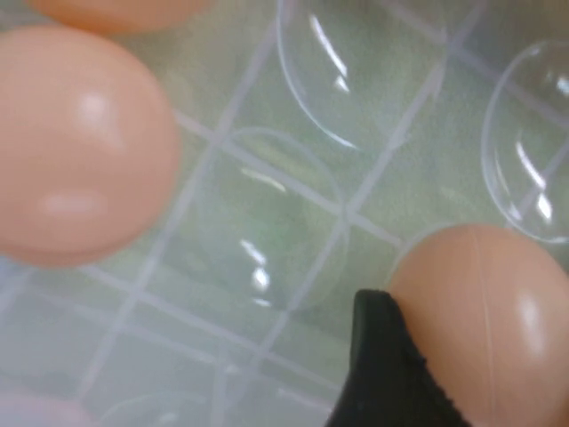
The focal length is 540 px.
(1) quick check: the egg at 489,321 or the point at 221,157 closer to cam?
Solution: The closer one is the egg at 489,321.
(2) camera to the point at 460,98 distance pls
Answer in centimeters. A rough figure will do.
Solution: It's 14cm away.
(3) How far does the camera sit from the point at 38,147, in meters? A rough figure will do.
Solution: The depth is 0.09m.
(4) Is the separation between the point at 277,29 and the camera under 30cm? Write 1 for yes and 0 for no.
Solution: 1
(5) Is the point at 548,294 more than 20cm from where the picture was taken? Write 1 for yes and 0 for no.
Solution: 0
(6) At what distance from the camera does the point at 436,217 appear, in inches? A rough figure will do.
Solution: Depth: 6in.
